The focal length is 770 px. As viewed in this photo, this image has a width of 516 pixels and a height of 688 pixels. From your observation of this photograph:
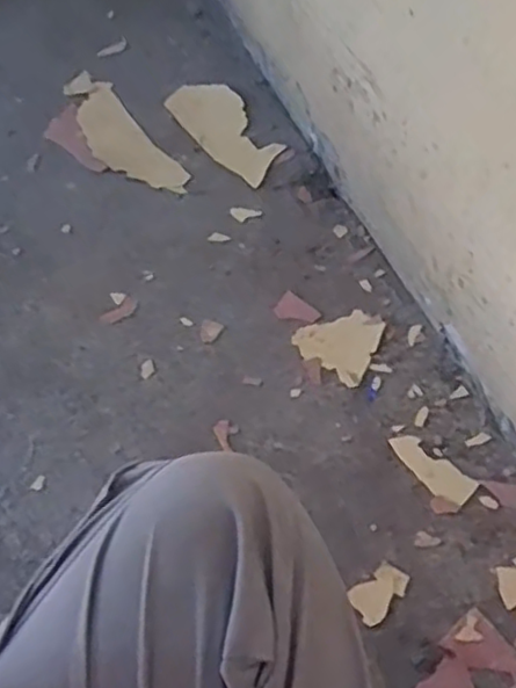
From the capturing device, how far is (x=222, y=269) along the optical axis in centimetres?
85.2

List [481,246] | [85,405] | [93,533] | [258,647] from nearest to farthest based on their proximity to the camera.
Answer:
[258,647] < [93,533] < [481,246] < [85,405]

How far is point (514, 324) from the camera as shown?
23.94 inches

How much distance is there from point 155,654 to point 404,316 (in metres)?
0.455

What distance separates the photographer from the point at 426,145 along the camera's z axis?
62.3 centimetres

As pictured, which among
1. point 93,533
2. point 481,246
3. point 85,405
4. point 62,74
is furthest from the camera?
point 62,74

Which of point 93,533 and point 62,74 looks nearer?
point 93,533

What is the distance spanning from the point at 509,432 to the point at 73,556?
411mm

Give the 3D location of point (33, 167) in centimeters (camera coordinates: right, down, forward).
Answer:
(-27.9, -21.9, 96.1)

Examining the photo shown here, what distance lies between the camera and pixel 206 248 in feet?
2.832

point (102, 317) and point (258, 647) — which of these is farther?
point (102, 317)

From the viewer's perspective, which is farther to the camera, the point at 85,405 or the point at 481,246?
the point at 85,405

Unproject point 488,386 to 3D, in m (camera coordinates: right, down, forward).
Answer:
(0.210, 0.039, 0.700)

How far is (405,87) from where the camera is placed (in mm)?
606

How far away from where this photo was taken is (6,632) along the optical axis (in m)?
0.492

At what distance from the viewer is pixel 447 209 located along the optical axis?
2.101 ft

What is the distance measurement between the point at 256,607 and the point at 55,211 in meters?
0.607

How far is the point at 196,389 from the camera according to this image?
780mm

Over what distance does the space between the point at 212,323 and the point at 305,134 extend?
0.278 m

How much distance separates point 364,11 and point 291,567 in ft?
1.525

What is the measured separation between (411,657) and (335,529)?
0.120 metres

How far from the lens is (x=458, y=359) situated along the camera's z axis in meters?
0.756

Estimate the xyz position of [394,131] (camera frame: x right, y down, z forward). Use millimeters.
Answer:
(120, -185, 665)
